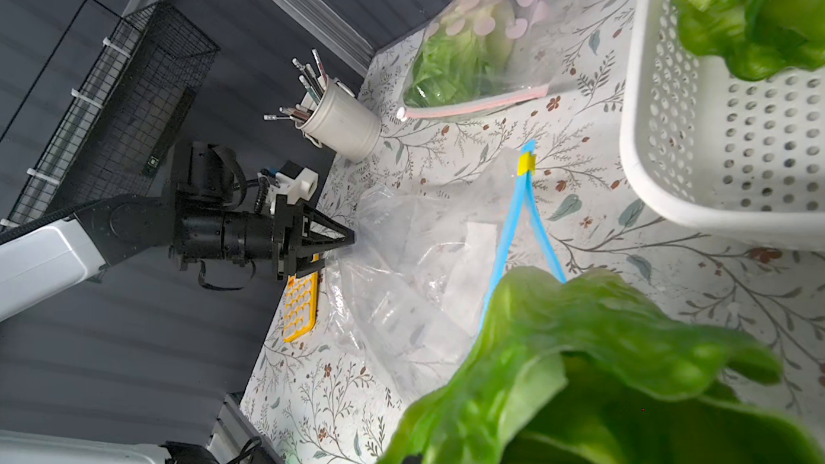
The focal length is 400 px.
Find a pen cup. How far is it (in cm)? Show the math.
Location: (342, 124)
Edges: (317, 107), (374, 145)
Apparent size = √((374 − 317)² + (145 − 107)²) = 69 px
Physical size ≈ 10.7 cm
Distance from the camera = focal length × physical size ÷ apparent size = 400 × 10.7 ÷ 69 = 62.0 cm
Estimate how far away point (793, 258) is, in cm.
23.7
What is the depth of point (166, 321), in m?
0.70
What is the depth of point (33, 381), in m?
0.59
